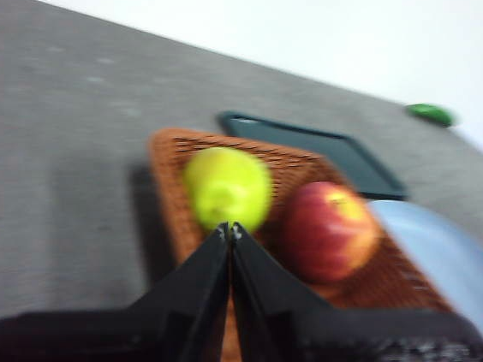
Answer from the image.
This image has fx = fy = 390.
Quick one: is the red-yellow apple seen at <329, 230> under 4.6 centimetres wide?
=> Nope.
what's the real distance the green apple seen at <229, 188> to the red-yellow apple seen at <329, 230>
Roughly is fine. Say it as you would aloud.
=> Eight centimetres.
